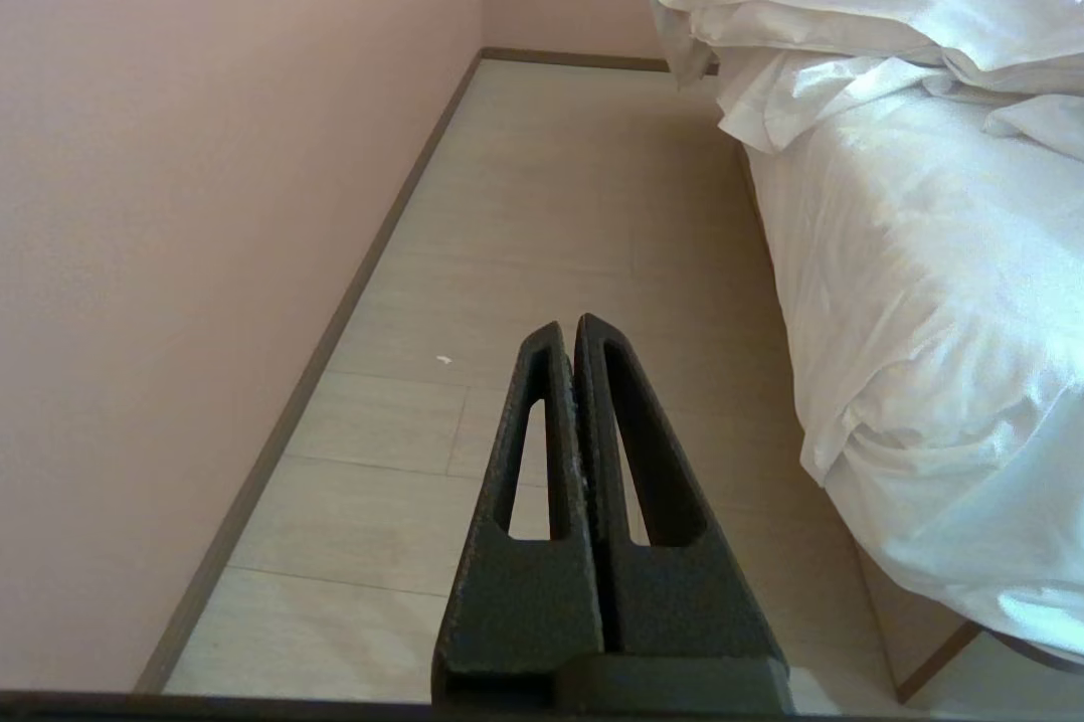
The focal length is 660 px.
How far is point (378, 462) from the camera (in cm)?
99.0
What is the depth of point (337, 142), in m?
1.08
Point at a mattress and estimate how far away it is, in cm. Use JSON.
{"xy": [960, 242], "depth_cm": 48.7}
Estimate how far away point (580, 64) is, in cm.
212.7
